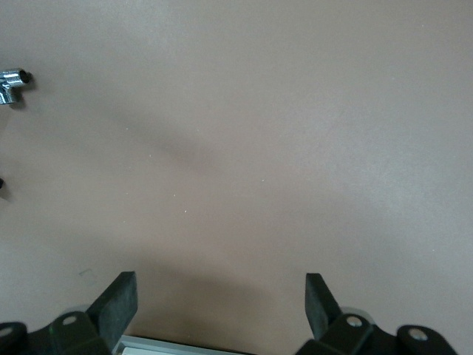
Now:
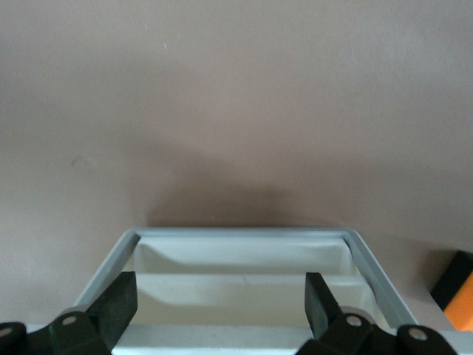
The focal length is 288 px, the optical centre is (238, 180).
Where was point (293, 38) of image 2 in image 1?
[279, 228]
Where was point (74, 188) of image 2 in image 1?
[74, 292]
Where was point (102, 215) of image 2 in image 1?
hidden
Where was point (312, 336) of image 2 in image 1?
on the gripper
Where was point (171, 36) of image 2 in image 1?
[190, 206]
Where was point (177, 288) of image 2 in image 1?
out of view
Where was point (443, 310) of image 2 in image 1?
out of view
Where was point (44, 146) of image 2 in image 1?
[60, 256]
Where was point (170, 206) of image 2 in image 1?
[154, 321]
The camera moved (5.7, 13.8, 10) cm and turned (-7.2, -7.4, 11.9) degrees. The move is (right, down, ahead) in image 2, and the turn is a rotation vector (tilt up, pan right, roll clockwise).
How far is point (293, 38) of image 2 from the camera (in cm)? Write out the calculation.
Match in image 1: (279, 228)
Lens distortion: small
With the camera's turn undone = (279, 228) rotated by (7.2, 7.4, -11.9) degrees = (323, 179)
Parallax in y = 179 − 38 = 141 px
Pixels from centre = 179 − 180 = -1 px
Depth = (focal length × move down − pixels from centre × move ahead) / parallax = (288 × 13.8 − (-1) × 10) / 141 = (3974.4 − (-10)) / 141 = 3984.4 / 141 = 28.3 cm
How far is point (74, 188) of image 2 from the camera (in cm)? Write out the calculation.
Match in image 1: (74, 292)
Lens distortion: small
With the camera's turn undone = (74, 292) rotated by (7.2, 7.4, -11.9) degrees = (146, 272)
Parallax in y = 272 − 188 = 84 px
Pixels from centre = 272 − 180 = 92 px
Depth = (focal length × move down − pixels from centre × move ahead) / parallax = (288 × 13.8 − 92 × 10) / 84 = (3974.4 − 920) / 84 = 3054.4 / 84 = 36.4 cm
